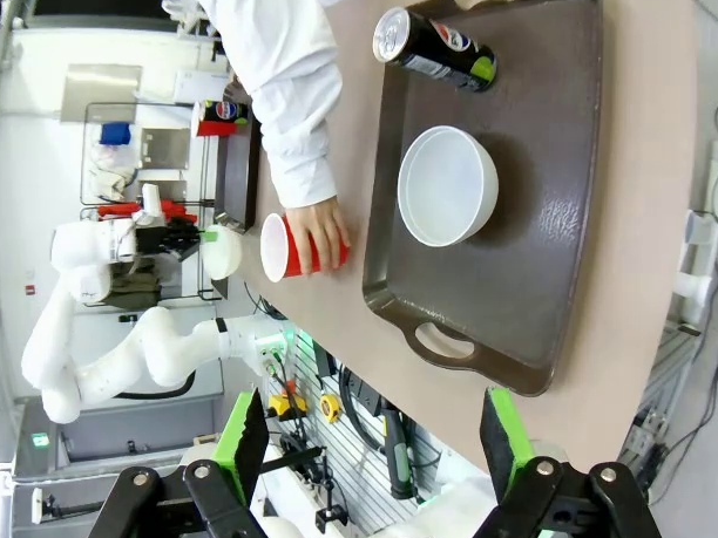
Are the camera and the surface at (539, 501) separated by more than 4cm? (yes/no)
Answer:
yes
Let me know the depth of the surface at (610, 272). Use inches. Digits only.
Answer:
11.8
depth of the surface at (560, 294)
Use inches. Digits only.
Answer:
13.5
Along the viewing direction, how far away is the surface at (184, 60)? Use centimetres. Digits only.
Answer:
371.3
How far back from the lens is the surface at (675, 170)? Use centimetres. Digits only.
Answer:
24.7
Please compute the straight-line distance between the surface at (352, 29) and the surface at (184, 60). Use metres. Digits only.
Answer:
3.980
